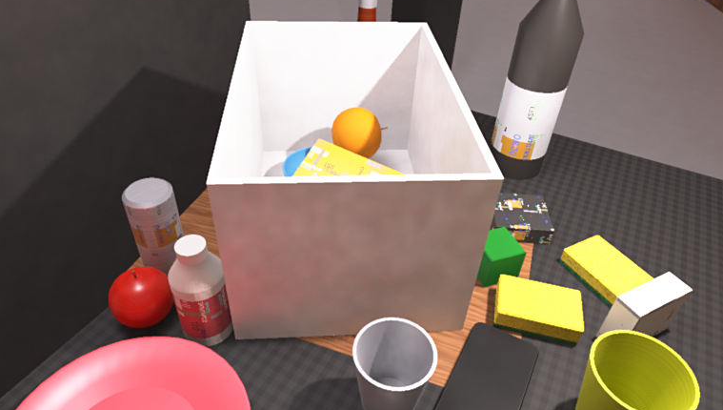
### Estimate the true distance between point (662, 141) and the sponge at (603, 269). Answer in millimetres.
2025

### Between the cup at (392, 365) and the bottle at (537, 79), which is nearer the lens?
cup

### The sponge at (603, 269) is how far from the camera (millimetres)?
649

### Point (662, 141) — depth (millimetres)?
2333

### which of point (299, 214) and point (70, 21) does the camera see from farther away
point (70, 21)

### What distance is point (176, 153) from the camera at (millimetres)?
1082

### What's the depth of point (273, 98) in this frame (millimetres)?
797

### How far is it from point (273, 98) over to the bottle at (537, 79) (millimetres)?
393

